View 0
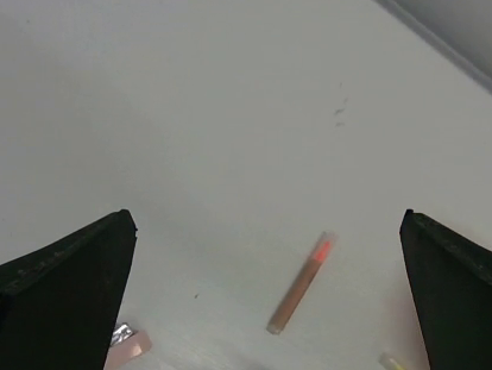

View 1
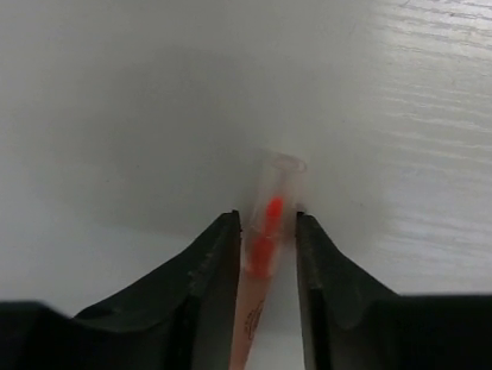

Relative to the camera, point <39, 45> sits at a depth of 5.7 inches.
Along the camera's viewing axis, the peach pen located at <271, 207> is 5.9 inches out.
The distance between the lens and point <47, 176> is 6.3 inches.
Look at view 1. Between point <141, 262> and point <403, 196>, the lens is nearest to point <403, 196>.
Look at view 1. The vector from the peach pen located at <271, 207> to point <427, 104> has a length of 2.2 inches.
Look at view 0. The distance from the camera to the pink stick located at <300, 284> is 17.6 inches.
